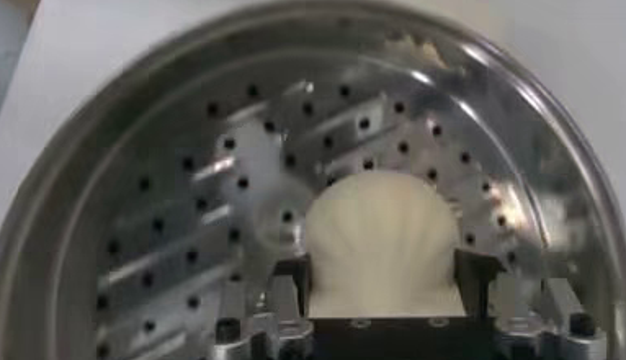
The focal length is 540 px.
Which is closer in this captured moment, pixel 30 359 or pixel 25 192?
pixel 25 192

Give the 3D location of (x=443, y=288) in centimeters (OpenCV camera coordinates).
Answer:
(5.5, 4.5, 22.6)

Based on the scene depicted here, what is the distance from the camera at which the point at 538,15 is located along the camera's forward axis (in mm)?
462

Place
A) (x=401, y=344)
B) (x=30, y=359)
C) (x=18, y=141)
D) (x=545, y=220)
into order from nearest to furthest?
(x=401, y=344) → (x=30, y=359) → (x=545, y=220) → (x=18, y=141)

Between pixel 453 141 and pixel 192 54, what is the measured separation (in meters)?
0.156

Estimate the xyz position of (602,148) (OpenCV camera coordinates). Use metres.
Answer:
(0.256, -0.028, 0.456)

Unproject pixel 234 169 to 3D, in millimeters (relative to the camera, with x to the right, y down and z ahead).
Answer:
(-42, -6, 304)

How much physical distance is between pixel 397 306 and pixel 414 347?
0.062m

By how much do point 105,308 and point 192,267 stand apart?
0.046 metres

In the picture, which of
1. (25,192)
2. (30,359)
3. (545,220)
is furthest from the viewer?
(545,220)

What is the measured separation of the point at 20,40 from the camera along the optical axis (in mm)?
941

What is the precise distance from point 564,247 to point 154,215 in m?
0.218

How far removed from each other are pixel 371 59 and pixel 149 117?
123mm

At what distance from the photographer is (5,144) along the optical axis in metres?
0.440

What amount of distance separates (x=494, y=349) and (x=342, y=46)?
19.0 centimetres

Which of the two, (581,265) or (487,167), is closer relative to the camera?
(581,265)

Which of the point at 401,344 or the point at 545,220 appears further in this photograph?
the point at 545,220

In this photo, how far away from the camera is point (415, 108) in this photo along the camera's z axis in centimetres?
31.3

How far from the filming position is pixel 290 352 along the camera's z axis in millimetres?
153

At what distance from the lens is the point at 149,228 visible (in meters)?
0.296

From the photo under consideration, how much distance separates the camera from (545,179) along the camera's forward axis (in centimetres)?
28.5

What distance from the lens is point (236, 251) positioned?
302 mm

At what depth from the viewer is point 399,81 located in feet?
1.004
